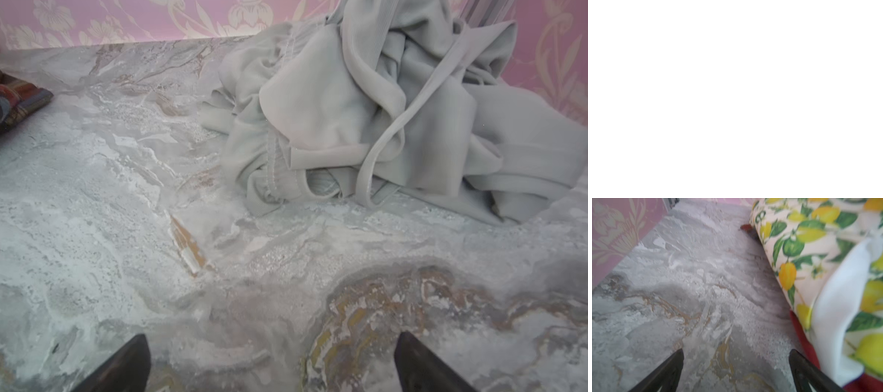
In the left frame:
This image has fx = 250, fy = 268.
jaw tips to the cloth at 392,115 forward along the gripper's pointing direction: 0.097 metres
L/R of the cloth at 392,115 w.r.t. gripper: Right
